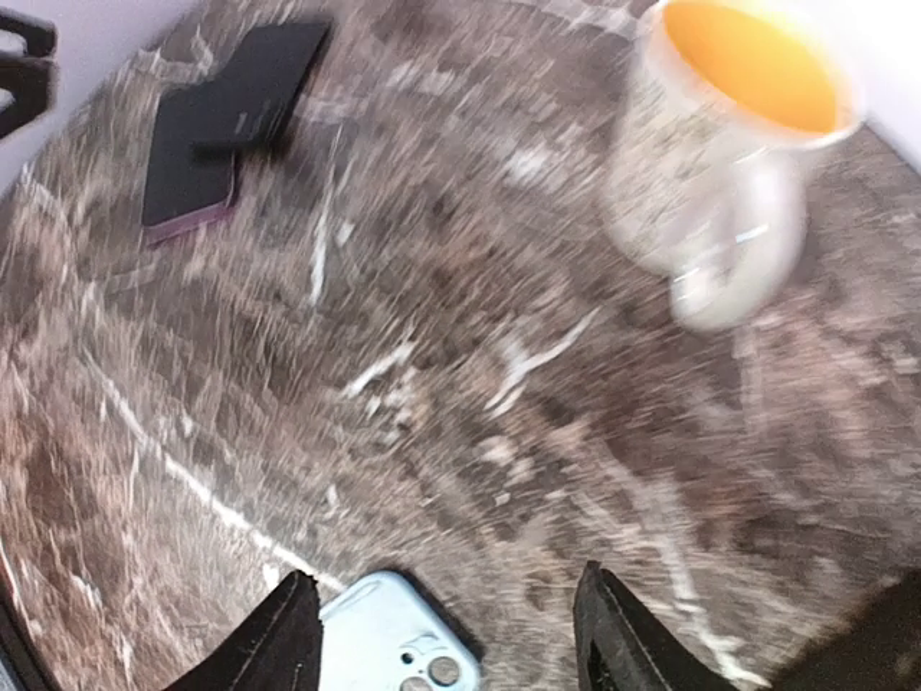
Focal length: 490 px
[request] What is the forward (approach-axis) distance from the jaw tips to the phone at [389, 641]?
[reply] 61 millimetres along the approach axis.
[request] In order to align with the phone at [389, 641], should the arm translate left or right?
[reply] Left, that's it.
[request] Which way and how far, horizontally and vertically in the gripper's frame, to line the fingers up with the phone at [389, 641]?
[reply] It's 28 millimetres to the left and 124 millimetres down in the gripper's frame.
